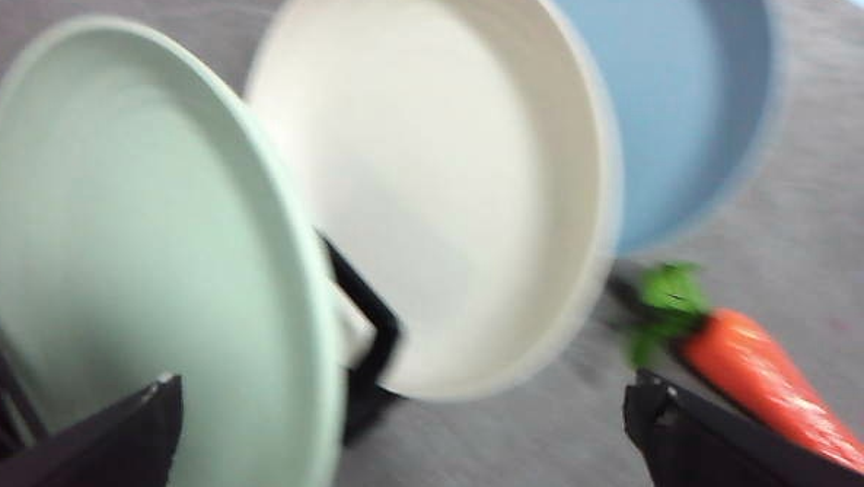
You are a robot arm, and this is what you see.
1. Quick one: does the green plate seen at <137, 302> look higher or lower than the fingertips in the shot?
In the shot, the green plate seen at <137, 302> appears higher than the fingertips.
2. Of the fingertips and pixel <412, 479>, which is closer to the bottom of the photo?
Pixel <412, 479> is closer to the bottom edge than the fingertips.
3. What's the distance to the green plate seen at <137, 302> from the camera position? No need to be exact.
That's 10 inches.
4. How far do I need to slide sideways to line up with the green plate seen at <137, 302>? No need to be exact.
Should be 4 inches to the left.
